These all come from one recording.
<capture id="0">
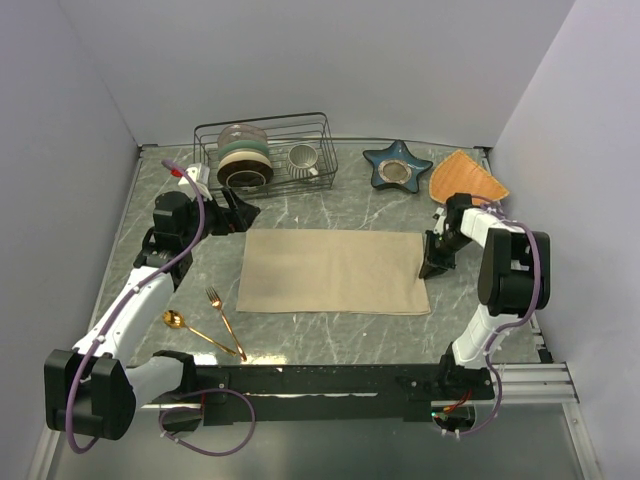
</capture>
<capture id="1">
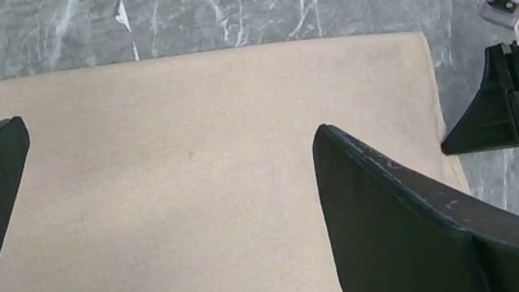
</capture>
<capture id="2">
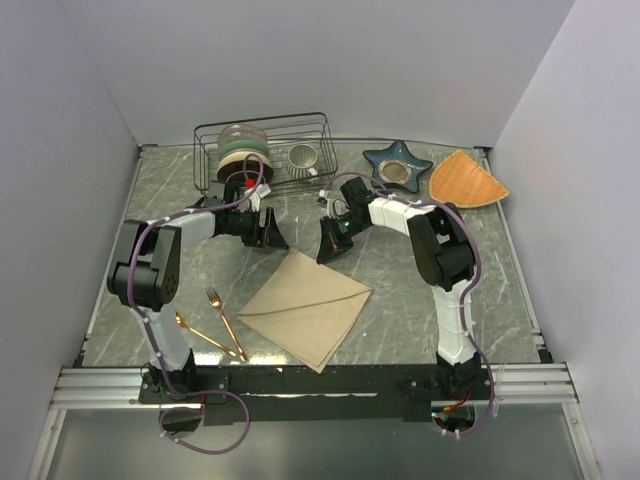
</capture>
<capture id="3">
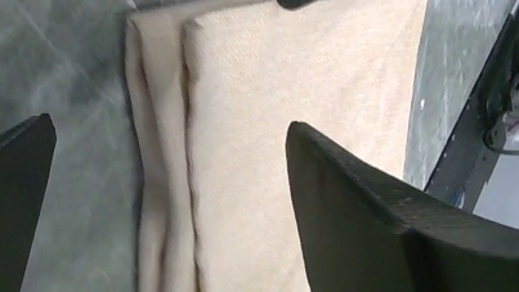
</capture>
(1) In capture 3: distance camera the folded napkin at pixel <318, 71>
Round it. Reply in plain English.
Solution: Along the camera's viewing axis, the folded napkin at pixel <318, 71> is 27 centimeters out.
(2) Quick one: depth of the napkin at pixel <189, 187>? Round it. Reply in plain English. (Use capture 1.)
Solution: The range from the camera to the napkin at pixel <189, 187> is 38 centimeters.
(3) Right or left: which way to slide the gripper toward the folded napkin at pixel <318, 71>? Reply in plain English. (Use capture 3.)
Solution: Aligning the TCP with the folded napkin at pixel <318, 71> requires a shift to the right.
